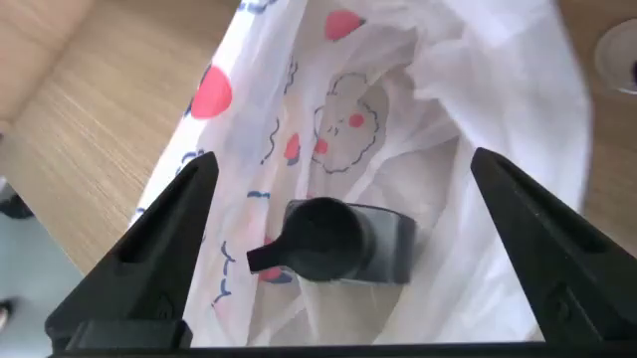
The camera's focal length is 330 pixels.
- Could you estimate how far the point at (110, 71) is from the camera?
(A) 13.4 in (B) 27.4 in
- (A) 13.4 in
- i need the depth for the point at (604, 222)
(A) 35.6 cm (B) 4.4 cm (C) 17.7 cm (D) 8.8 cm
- (C) 17.7 cm
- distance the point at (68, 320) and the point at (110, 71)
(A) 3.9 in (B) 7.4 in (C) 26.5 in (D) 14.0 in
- (D) 14.0 in
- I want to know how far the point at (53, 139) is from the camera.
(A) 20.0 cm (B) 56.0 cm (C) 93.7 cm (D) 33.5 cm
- (D) 33.5 cm
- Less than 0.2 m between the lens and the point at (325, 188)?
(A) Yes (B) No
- (B) No
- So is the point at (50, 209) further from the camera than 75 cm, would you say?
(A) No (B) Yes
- (A) No
